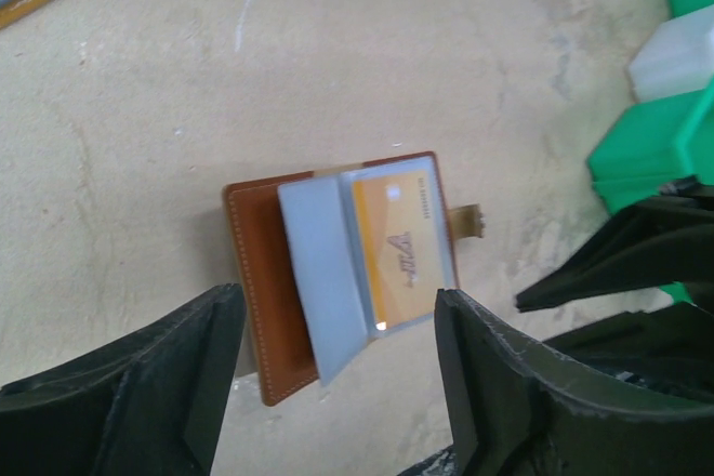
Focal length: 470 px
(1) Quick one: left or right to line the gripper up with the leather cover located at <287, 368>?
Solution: left
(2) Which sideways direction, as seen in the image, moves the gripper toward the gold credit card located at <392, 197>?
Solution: right
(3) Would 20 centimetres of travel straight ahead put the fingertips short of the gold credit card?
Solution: nope
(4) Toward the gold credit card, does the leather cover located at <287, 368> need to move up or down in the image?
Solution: up
